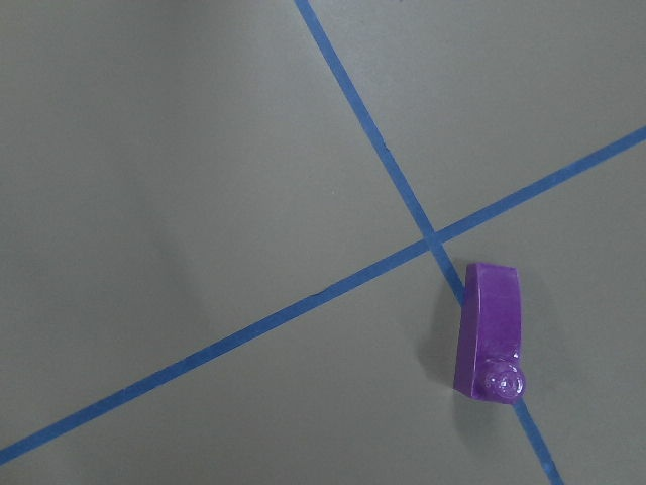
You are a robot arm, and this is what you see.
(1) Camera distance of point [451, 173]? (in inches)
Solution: 14.6 in
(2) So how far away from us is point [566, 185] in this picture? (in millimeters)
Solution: 371 mm
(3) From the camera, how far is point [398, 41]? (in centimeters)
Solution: 38.3 cm
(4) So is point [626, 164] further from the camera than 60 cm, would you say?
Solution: no
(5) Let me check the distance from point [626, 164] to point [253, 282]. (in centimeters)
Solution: 30.9 cm
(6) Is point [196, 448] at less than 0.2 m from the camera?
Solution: no
